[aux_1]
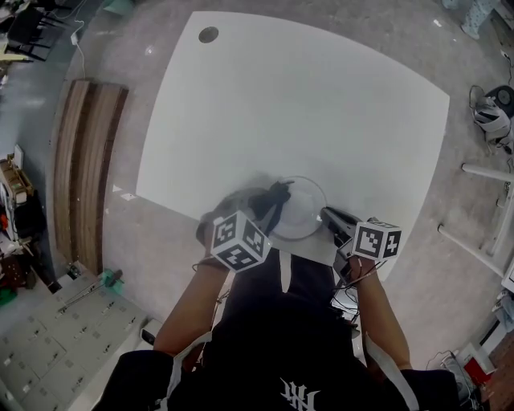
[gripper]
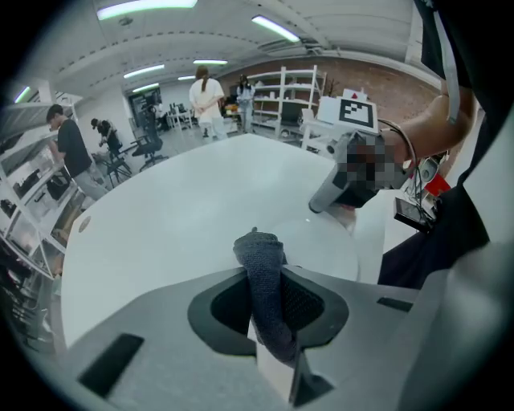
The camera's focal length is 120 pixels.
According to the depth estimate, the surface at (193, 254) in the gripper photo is 15.5 centimeters from the camera.
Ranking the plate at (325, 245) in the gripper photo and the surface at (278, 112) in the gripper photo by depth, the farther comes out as the surface at (278, 112) in the gripper photo.
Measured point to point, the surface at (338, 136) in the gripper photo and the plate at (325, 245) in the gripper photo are 17.7 centimeters apart.
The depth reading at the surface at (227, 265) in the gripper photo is 14.9 centimeters.
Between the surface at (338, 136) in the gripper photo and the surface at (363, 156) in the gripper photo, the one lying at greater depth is the surface at (338, 136) in the gripper photo.
